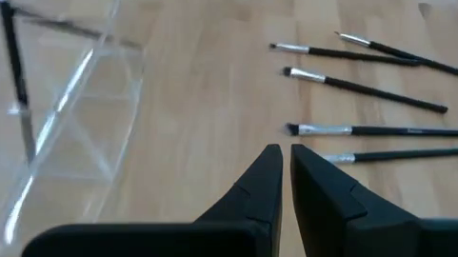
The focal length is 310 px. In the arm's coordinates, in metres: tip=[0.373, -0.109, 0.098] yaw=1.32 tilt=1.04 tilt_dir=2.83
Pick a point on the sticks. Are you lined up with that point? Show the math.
Sticks: at (373, 91)
Spot straight below the gripper: (253, 239)
Offset right in the image ≈ 0.106 m
Offset up in the image ≈ 0.124 m
Image right, in the arm's axes = (cos(yaw), sin(yaw)) = (cos(1.32), sin(1.32)) = (0.248, 0.969)
Image up, in the arm's axes = (-sin(yaw), cos(yaw)) = (-0.969, 0.248)
Move = offset right * image right + offset up * image up = 0.106 * (0.248, 0.969) + 0.124 * (-0.969, 0.248) = (-0.094, 0.133) m
Target = tip + move = (0.373, -0.109) + (-0.094, 0.133) = (0.279, 0.024) m
Distance to move = sqrt((-0.094)^2 + 0.133^2) = 0.163 m
Lined up (within 0.02 m)? 0.163 >= 0.02, so no
